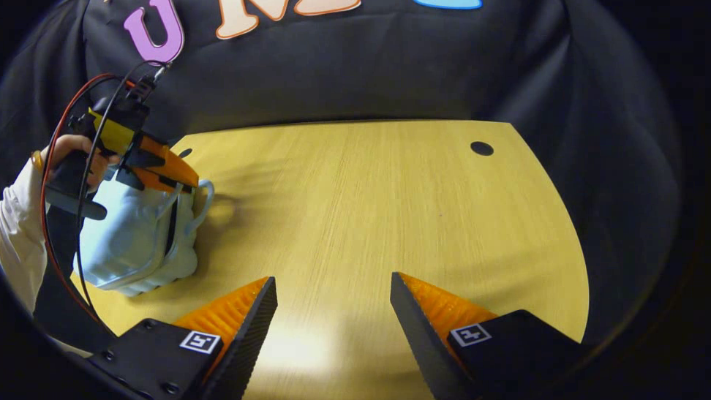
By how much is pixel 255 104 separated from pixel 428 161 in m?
0.516

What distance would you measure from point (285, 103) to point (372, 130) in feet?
0.861

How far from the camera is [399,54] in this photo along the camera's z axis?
1.464ft

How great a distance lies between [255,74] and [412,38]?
0.422 metres

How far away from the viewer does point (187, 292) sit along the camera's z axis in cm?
30.7

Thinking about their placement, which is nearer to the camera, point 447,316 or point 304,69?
point 447,316

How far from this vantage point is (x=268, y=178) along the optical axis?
0.502m

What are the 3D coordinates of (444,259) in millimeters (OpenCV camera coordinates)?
(137, 104, 334)

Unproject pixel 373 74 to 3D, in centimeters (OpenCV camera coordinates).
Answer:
(5.2, -34.6, 49.9)

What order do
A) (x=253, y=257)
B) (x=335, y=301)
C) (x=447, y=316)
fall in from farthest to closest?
(x=253, y=257) → (x=335, y=301) → (x=447, y=316)

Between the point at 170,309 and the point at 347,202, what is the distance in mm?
417

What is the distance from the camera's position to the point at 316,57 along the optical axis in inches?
18.38

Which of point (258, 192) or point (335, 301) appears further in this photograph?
point (258, 192)

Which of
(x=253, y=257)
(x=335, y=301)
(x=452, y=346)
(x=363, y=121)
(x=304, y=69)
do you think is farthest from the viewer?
(x=363, y=121)

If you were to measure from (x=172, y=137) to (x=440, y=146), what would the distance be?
99.7 cm

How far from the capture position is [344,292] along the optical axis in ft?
1.022

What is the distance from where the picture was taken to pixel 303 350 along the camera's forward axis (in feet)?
0.813

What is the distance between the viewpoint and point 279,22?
15.03 inches

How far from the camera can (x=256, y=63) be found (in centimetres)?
47.9

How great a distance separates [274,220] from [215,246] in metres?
0.132

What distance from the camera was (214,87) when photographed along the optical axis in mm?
538

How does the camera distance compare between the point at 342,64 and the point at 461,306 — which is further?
the point at 342,64

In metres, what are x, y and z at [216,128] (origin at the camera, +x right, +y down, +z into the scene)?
(-0.488, -0.282, 0.687)
